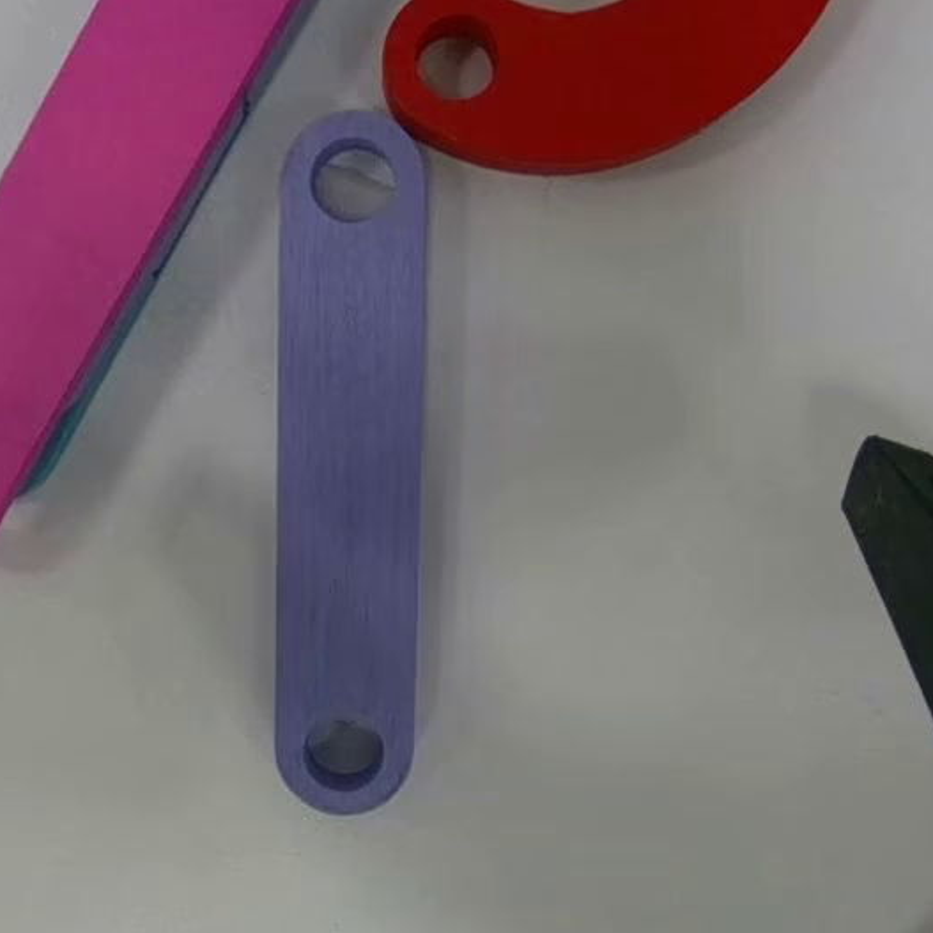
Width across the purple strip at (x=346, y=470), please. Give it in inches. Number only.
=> 0.7
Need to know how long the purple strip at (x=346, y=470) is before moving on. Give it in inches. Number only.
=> 3.5
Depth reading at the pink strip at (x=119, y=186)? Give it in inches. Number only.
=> 5.4
